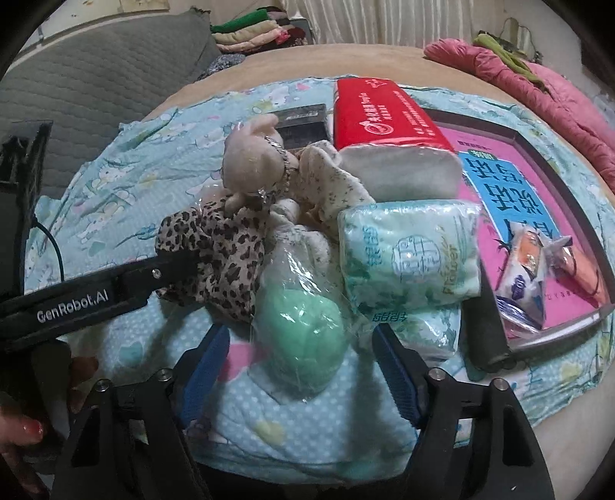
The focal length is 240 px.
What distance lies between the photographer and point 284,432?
11.4 cm

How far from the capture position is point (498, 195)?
17.8 centimetres

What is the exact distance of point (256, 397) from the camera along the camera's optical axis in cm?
12.4

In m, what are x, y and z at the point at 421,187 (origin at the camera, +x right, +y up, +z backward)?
(0.066, 0.042, -0.116)

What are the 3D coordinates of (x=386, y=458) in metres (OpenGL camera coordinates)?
(0.050, -0.116, -0.100)

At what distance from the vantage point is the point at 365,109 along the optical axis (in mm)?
134

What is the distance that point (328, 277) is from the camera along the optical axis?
4.58 inches

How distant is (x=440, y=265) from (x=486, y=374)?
0.277ft

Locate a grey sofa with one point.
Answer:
(96,77)

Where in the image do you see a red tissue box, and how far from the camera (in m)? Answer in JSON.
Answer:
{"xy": [381, 115], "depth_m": 0.125}

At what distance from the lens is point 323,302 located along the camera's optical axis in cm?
11.0

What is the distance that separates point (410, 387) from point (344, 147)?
11.0cm

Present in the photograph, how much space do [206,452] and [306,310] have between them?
0.141 metres

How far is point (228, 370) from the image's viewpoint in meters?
0.133

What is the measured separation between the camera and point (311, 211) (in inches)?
5.09

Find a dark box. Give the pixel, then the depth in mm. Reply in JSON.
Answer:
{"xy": [304, 123], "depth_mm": 176}

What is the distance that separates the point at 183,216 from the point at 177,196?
0.437ft

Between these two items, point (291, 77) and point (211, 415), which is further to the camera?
point (291, 77)

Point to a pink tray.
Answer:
(538, 200)

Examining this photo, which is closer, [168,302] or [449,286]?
[449,286]

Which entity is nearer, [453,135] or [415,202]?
[415,202]
